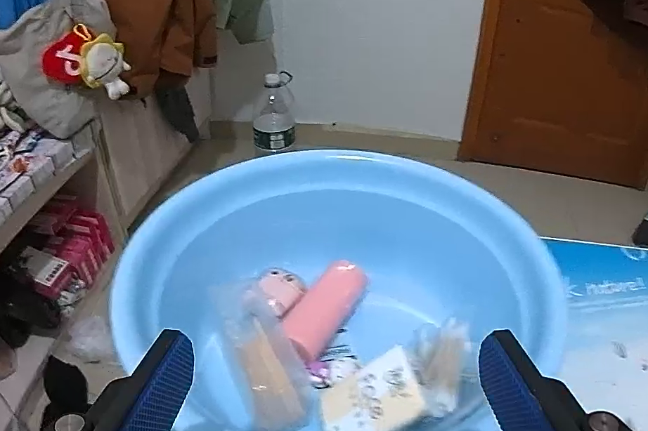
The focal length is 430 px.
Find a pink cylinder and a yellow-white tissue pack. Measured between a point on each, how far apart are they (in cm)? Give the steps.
Pink cylinder: at (327, 318), depth ≈ 29.0 cm
Yellow-white tissue pack: at (372, 399), depth ≈ 22.0 cm
Gap in the image plane ≈ 4.0 cm
Depth gap = 29.0 − 22.0 = 7.0 cm
Straight-line distance = √(gap in the image plane² + depth gap²) = √(4.0² + 7.0²) = 8.1 cm
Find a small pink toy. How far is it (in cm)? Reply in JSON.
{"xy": [277, 287], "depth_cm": 30.7}
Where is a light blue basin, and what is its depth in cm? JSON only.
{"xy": [337, 192], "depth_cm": 33.5}
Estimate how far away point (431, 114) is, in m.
1.568
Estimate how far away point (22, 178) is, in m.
0.687
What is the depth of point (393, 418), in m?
0.206
